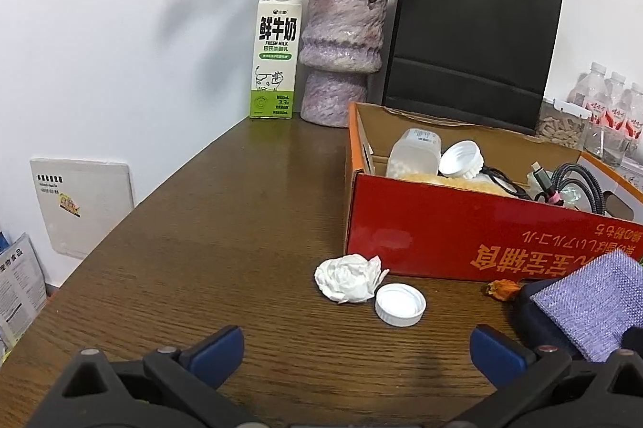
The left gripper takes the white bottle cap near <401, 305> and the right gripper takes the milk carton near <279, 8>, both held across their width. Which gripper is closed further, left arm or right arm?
Left arm.
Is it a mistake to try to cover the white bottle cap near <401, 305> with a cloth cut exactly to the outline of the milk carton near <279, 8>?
No.
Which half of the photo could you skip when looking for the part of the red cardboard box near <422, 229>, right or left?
Left.
